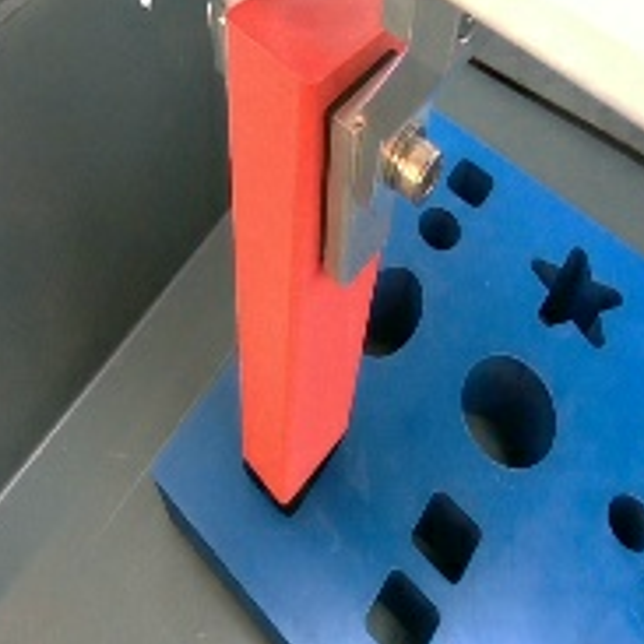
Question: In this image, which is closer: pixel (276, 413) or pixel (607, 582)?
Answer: pixel (276, 413)

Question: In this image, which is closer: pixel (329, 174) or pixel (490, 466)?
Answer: pixel (329, 174)

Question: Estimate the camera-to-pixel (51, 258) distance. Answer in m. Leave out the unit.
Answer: 0.266

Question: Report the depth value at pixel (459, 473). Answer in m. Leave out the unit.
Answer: 0.246

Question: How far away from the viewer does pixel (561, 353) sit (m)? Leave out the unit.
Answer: 0.274

